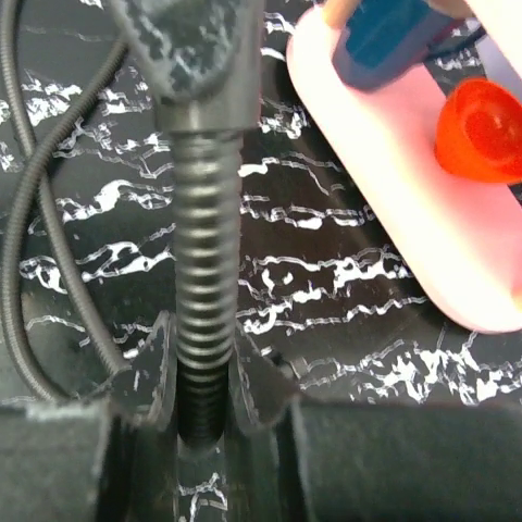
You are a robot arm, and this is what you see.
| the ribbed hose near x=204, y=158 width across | 1.4 centimeters |
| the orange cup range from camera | 42.8 centimeters |
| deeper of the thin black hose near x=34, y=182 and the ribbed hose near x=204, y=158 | the thin black hose |
